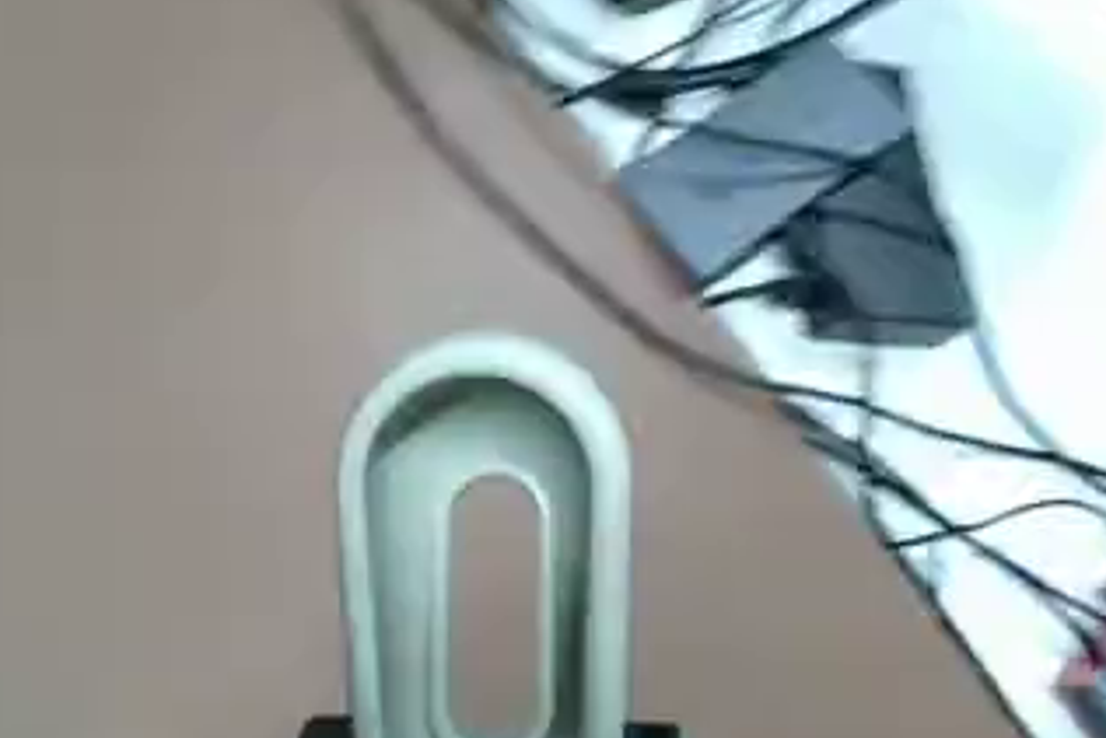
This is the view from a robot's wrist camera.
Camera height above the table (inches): 18.3
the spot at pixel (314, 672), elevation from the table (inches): 0.0
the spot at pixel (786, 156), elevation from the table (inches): 1.6
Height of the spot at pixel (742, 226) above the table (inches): 1.0
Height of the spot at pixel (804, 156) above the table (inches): 1.7
